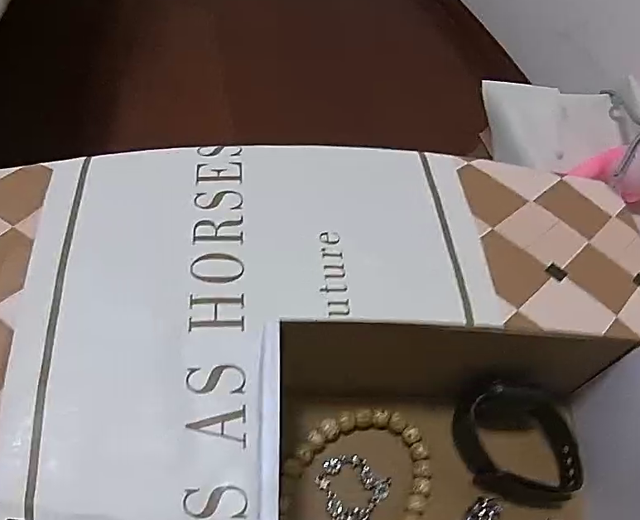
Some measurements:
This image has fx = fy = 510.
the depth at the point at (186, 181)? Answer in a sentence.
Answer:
The depth is 30 centimetres.
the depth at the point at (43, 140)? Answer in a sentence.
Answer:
The depth is 95 centimetres.
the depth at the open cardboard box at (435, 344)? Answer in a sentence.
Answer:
The depth is 20 centimetres.
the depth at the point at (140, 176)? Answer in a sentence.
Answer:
The depth is 30 centimetres.
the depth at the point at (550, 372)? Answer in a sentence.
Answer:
The depth is 22 centimetres.
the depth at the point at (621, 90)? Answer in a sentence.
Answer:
The depth is 82 centimetres.
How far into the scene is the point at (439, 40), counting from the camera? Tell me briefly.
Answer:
Approximately 138 centimetres.
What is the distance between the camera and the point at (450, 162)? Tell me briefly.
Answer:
Approximately 35 centimetres.
